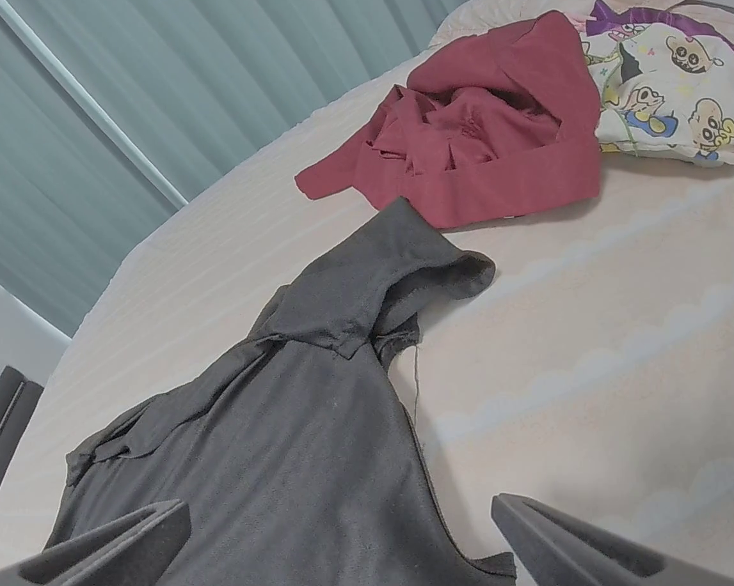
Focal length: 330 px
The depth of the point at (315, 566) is 0.129 m.
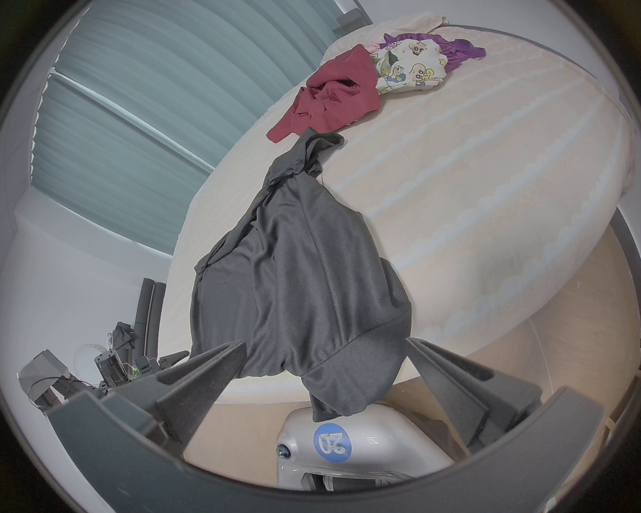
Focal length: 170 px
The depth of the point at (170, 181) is 1.341 m.
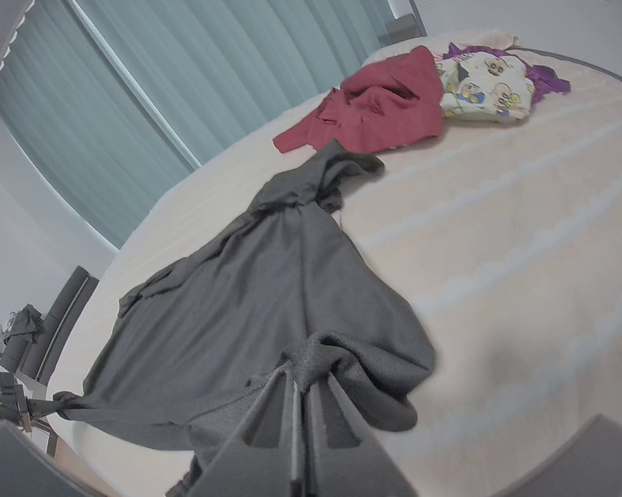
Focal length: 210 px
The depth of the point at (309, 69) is 1.178 m.
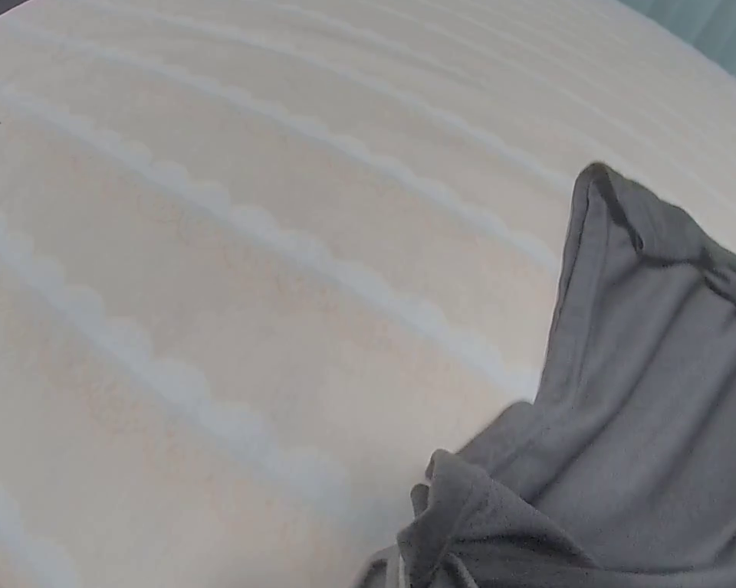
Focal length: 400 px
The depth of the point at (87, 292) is 0.149 m.
